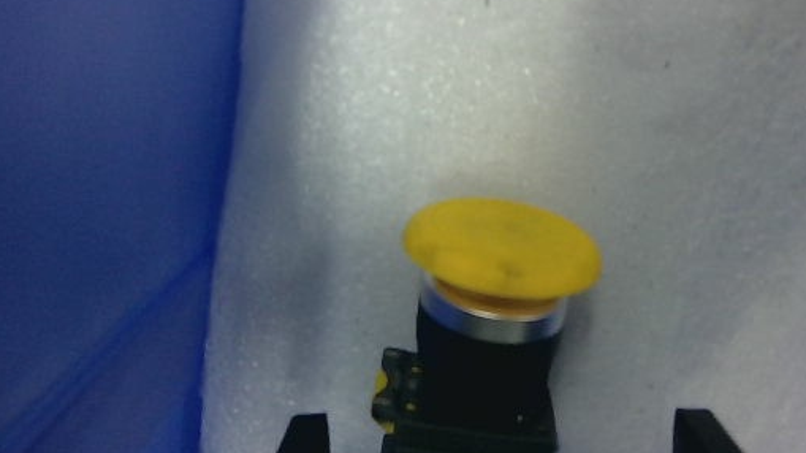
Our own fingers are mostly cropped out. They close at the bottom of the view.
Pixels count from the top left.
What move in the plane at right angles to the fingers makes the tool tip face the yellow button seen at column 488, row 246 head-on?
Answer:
left: 0.003 m, up: 0.046 m
